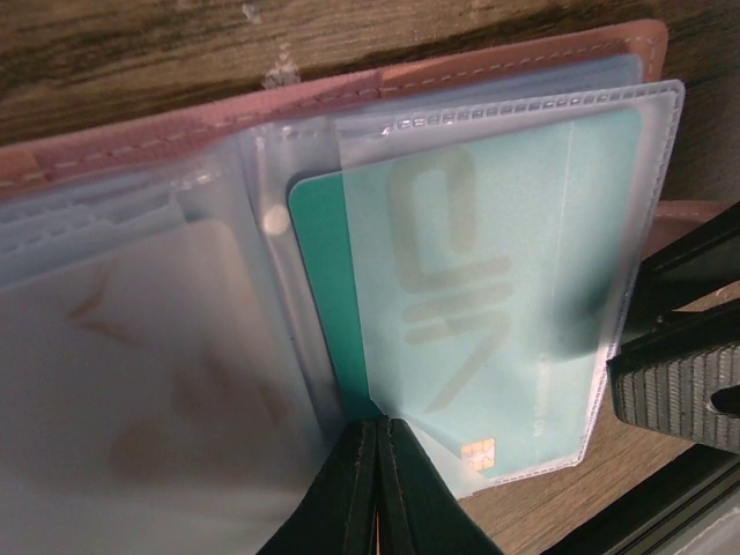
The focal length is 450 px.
Where do I need to move, side to side and up and down, to be pointing at the teal card at pixel (464, 260)? [inches]
Just 0.6 in to the right and 1.7 in up.
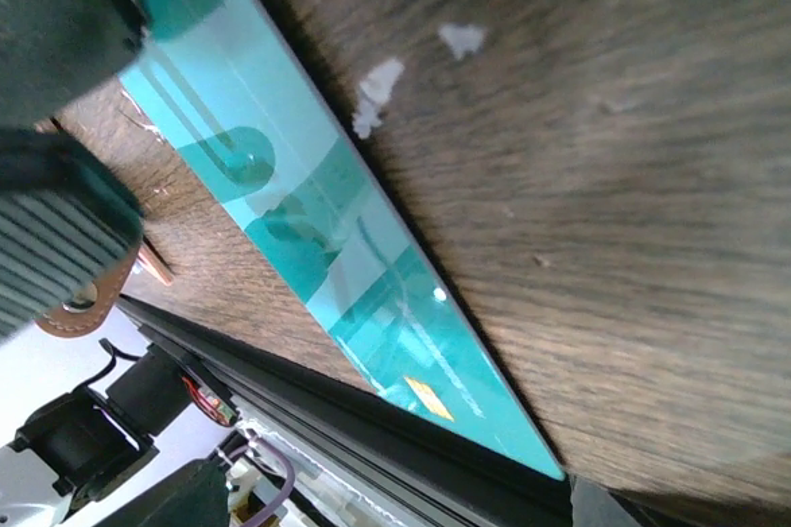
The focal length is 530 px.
Where do I need to move, side to side and up and down, to be pointing at the teal plastic credit card at pixel (216, 78)? [inches]
Just 0.9 in to the left and 2.7 in up.
